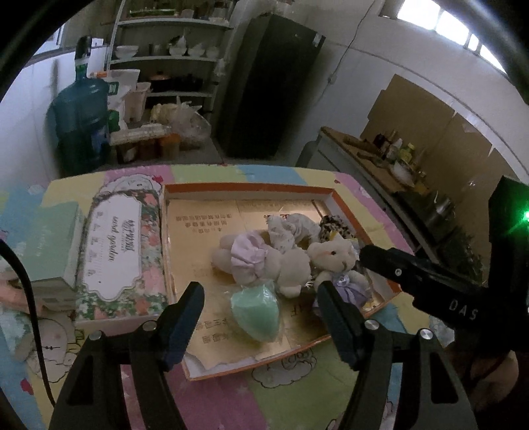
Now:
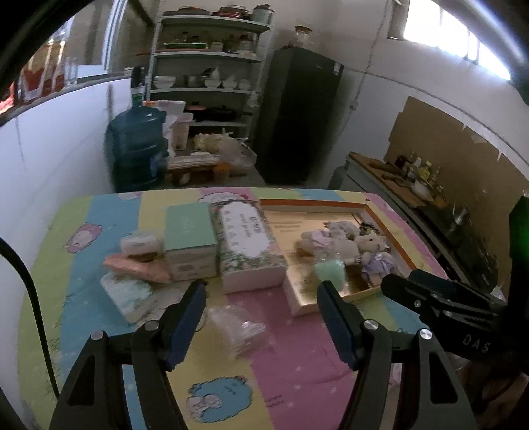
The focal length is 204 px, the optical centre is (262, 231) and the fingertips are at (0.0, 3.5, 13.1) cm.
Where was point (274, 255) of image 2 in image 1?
[143, 296]
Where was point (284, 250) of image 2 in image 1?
[189, 267]
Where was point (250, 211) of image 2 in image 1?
[132, 209]
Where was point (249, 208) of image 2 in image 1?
[132, 205]
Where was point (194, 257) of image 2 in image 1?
[51, 290]
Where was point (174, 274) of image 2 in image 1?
[45, 305]
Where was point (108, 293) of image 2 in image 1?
out of view
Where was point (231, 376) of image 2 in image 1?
out of view
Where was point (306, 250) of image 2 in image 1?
[223, 270]
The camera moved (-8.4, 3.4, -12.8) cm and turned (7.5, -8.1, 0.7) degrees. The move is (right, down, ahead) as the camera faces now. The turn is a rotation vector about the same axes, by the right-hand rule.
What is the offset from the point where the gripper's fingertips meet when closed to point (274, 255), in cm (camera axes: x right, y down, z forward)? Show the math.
Same point in image 1: (143, 296)
Lens distortion: too large to triangulate
Depth by eye ≈ 25.6 cm
Right of the camera = (x − centre x) × depth ÷ focal length = (274 − 262) × 25.6 ÷ 204 = 1.5 cm
Down from the camera = (y − centre y) × depth ÷ focal length = (255 − 231) × 25.6 ÷ 204 = 3.0 cm
Offset = (right, down, depth) − fingertips = (1.5, 3.0, 25.6) − (0.0, 3.5, 13.1) = (1.5, -0.5, 12.5) cm
Between the fingers? no
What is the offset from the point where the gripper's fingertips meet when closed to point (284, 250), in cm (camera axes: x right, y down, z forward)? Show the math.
Same point in image 1: (189, 267)
Lens distortion: small
With the camera's turn undone = (189, 267) rotated by (-7.5, 8.1, -0.7) degrees = (219, 294)
Disparity in x = 219 − 284 = -65 px
Pixels from centre = 219 − 262 = -43 px
Depth = (focal length × move right − pixels from centre × move ahead) ÷ disparity = (204 × (-8.4) − (-43) × (-12.8)) ÷ (-65) = (-1713.6 − 550.4) ÷ (-65) = -2264 ÷ (-65) = 34.8 cm
Right of the camera = (x − centre x) × depth ÷ focal length = (284 − 262) × 34.8 ÷ 204 = 3.8 cm
Down from the camera = (y − centre y) × depth ÷ focal length = (250 − 231) × 34.8 ÷ 204 = 3.2 cm
Offset = (right, down, depth) − fingertips = (3.8, 3.2, 34.8) − (0.0, 3.5, 13.1) = (3.8, -0.3, 21.7) cm
Between the fingers? no
